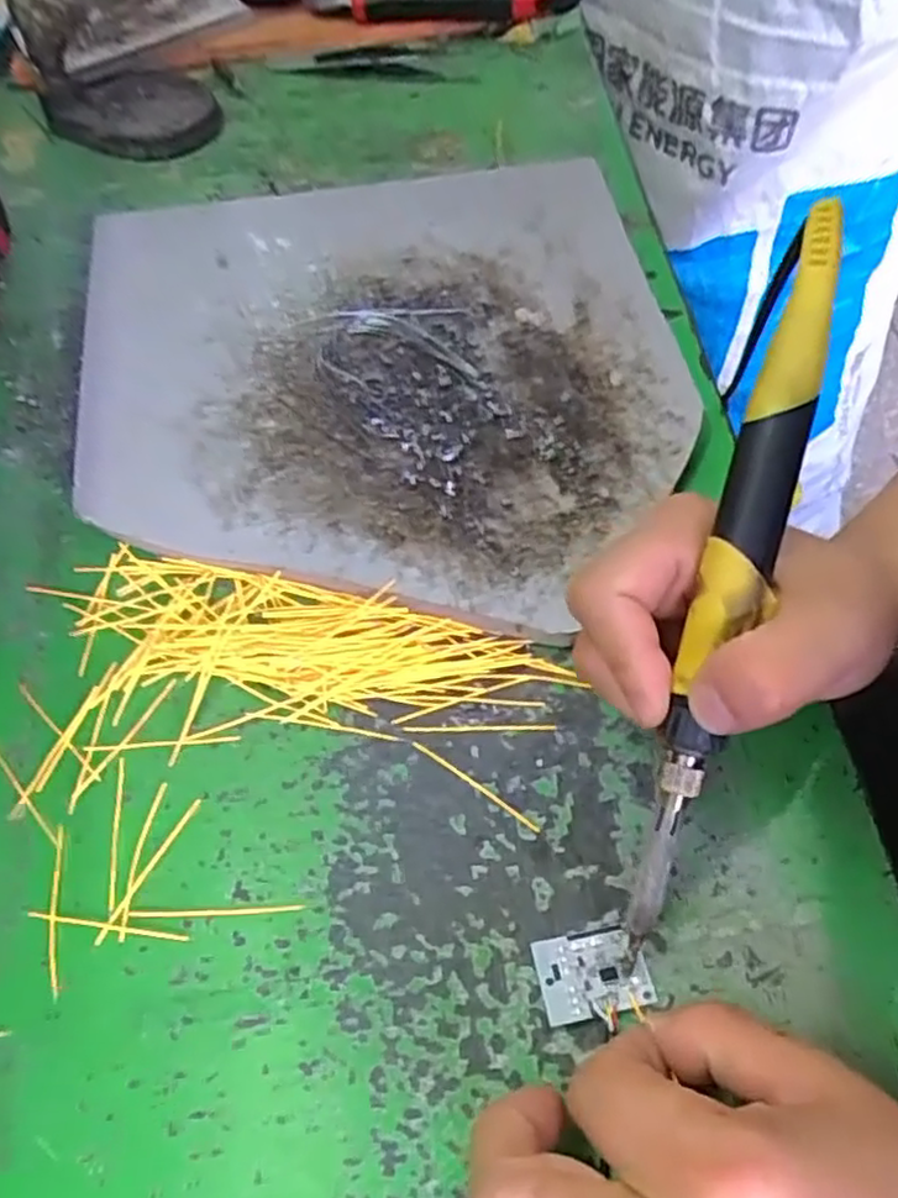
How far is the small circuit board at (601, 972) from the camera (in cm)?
24.2
